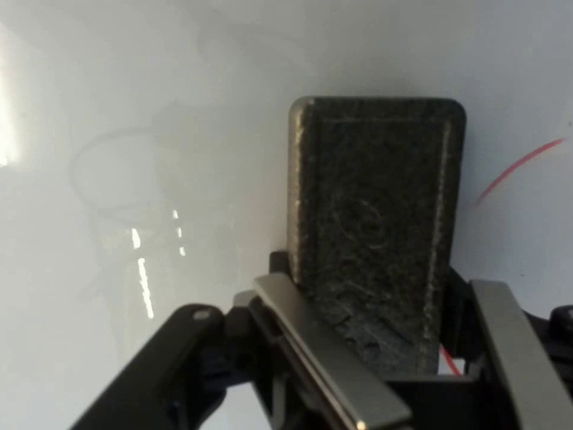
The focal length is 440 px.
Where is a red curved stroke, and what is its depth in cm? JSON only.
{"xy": [549, 145], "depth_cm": 16.2}
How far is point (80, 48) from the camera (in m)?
0.145
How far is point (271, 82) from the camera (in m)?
0.152
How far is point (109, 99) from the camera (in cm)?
15.0
